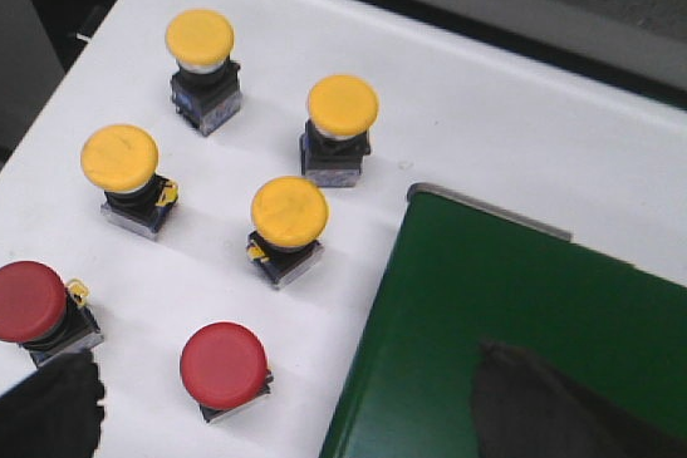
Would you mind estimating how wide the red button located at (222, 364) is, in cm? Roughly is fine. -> roughly 4 cm
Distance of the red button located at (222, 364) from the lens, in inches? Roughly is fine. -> Maybe 11 in.
